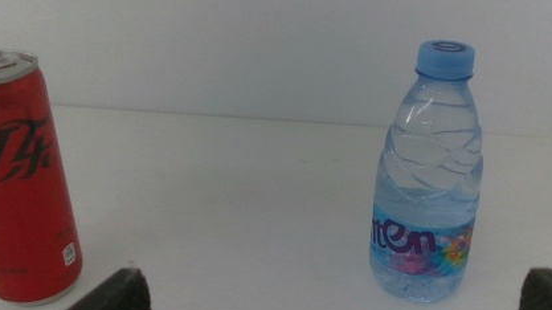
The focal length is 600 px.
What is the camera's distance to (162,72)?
2.168ft

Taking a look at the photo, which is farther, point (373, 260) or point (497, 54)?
point (497, 54)

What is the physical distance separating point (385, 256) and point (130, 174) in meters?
0.265

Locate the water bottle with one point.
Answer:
(426, 180)

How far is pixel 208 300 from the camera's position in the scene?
38.6 centimetres

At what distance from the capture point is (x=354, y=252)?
435mm

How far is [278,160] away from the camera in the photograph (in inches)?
22.51

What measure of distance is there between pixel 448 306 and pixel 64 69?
49.4 cm

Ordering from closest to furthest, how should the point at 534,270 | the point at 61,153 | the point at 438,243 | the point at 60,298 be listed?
the point at 534,270 < the point at 438,243 < the point at 60,298 < the point at 61,153

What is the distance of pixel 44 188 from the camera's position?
0.353 m

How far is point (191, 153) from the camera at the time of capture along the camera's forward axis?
0.585 m

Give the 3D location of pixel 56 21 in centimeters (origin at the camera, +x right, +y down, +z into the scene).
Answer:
(-23.4, -14.2, 65.2)

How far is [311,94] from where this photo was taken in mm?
646

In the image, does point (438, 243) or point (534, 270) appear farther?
point (438, 243)

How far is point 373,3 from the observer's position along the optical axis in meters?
0.590

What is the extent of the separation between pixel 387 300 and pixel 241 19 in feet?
1.133

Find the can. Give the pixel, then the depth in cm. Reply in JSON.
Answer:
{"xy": [8, 180], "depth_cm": 33.8}

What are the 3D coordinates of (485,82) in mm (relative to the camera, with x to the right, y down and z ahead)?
(216, -74, 610)

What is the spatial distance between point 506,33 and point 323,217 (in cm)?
27.5
